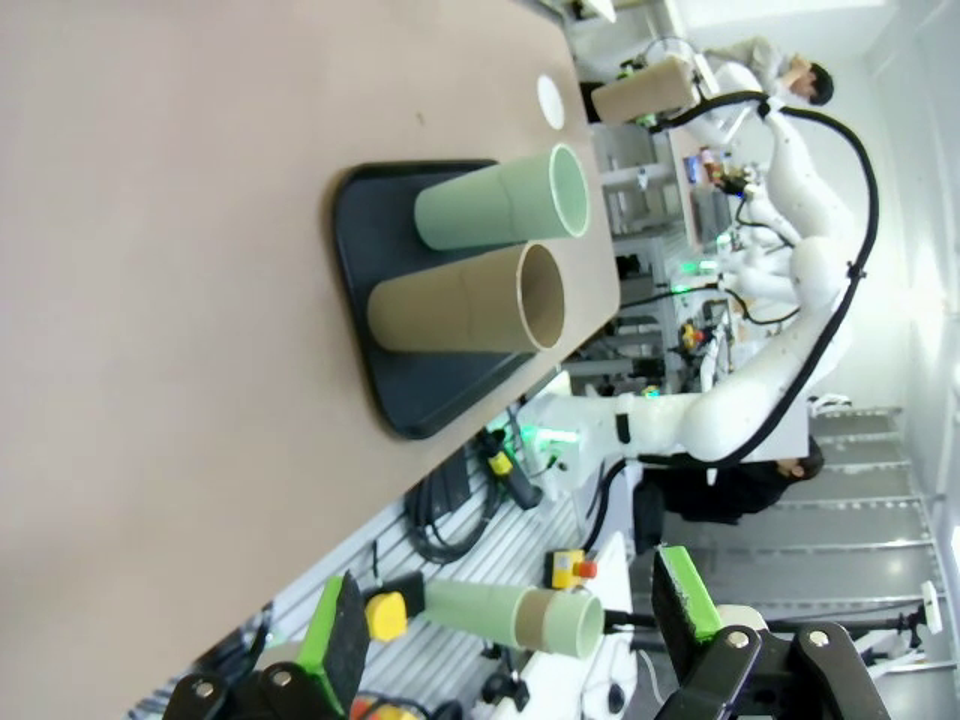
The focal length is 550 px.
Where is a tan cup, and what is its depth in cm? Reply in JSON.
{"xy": [495, 300], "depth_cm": 39.4}
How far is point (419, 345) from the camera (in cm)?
46.2
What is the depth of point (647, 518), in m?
2.375
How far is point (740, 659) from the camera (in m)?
0.082
